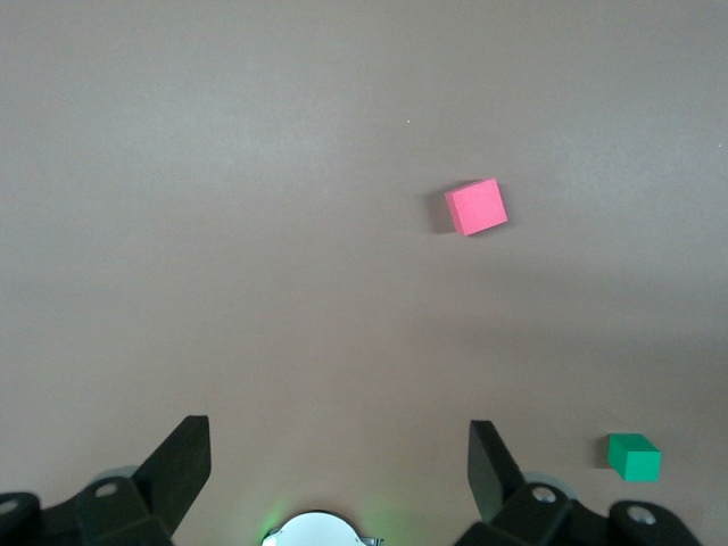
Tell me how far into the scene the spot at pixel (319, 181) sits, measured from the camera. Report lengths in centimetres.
That's 63.1 cm.
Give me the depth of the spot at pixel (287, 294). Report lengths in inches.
Somewhere near 26.1 in.
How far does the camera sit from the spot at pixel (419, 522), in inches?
Around 28.9 in.
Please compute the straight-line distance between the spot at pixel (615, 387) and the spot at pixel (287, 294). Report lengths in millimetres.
My estimate is 526 mm.
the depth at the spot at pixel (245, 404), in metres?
Roughly 0.700 m from the viewpoint.
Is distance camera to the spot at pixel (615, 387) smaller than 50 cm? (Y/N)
N
